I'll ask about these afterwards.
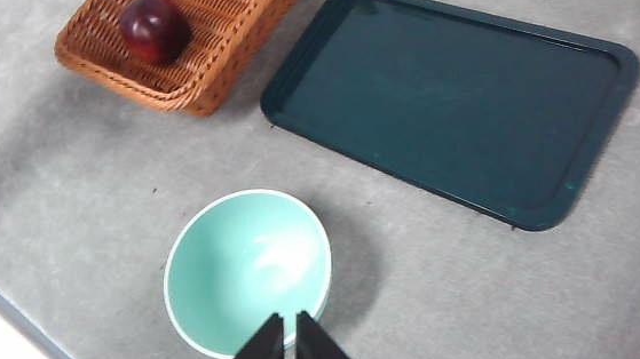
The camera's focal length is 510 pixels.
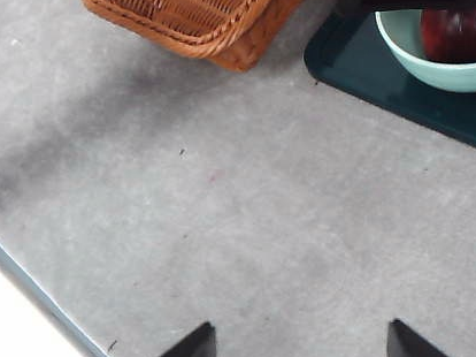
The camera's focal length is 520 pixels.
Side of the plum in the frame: right.
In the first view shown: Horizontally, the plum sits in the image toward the left.
